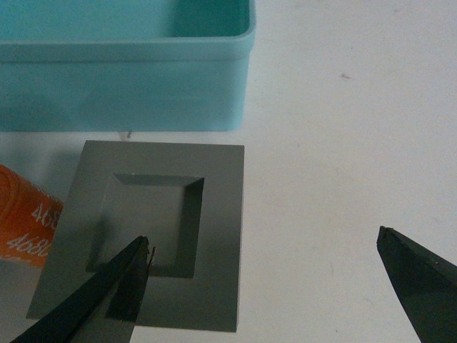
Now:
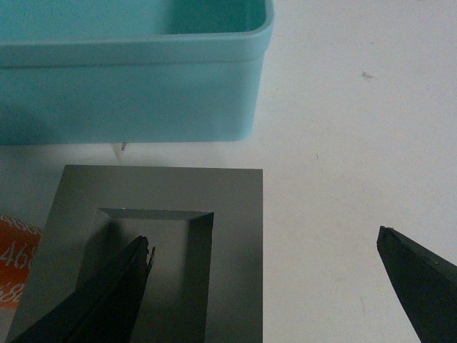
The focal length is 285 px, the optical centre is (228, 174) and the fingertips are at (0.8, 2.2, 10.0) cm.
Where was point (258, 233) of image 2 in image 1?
[238, 196]
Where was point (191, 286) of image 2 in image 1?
[184, 243]
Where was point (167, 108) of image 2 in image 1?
[166, 100]
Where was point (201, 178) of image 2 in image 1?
[194, 152]
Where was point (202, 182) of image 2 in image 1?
[195, 155]
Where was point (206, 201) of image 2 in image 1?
[198, 169]
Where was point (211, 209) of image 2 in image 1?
[202, 175]
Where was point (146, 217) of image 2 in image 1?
[150, 183]
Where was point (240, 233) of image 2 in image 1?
[225, 196]
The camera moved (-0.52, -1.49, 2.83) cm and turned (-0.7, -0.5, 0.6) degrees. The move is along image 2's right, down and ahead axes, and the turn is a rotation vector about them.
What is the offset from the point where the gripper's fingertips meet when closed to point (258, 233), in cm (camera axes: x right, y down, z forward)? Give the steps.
Match in image 1: (238, 196)
Lens distortion: small
Without the rotation = (238, 196) rotated by (0.7, 0.5, -0.6) degrees = (241, 192)
Parallax in y = 192 - 233 = -41 px
Pixels from centre = 192 - 174 = 18 px
Depth = (focal length × move down - pixels from centre × move ahead) / parallax = (285 × (-1.49) - 18 × 2.83) / (-41) = (-424.65 - 50.94) / (-41) = -475.59 / (-41) = 11.6 cm
Right of the camera = (x - centre x) × depth / focal length = (258 - 228) × 11.6 / 285 = 1.2 cm
Down from the camera = (y - centre y) × depth / focal length = (233 - 174) × 11.6 / 285 = 2.4 cm
Offset = (right, down, depth) - fingertips = (1.2, 2.4, 11.6) - (0.8, 2.2, 10.0) = (0.4, 0.2, 1.6) cm
Would closing now pinch that exact spot? maybe
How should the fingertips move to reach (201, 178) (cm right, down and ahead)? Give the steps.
Match in image 1: (194, 152)
Lens distortion: small
Without the rotation = (194, 152) rotated by (0.7, 0.5, -0.6) degrees = (196, 149)
Parallax in y = 149 - 178 = -29 px
Pixels from centre = 149 - 174 = -25 px
Depth = (focal length × move down - pixels from centre × move ahead) / parallax = (285 × (-1.49) - (-25) × 2.83) / (-29) = (-424.65 - (-70.75)) / (-29) = -353.9 / (-29) = 12.2 cm
Right of the camera = (x - centre x) × depth / focal length = (201 - 228) × 12.2 / 285 = -1.2 cm
Down from the camera = (y - centre y) × depth / focal length = (178 - 174) × 12.2 / 285 = 0.2 cm
Offset = (right, down, depth) - fingertips = (-1.2, 0.2, 12.2) - (0.8, 2.2, 10.0) = (-2.0, -2.0, 2.2) cm
Would closing now pinch that exact spot? no
